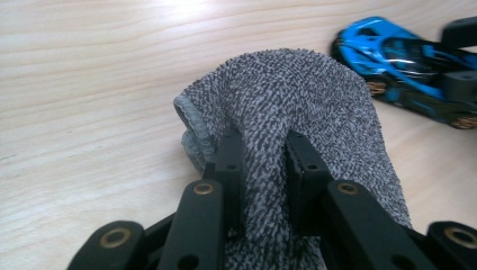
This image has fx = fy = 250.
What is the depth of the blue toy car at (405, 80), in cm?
19.5
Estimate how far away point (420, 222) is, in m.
0.164
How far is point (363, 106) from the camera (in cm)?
10.0
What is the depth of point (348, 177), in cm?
8.7
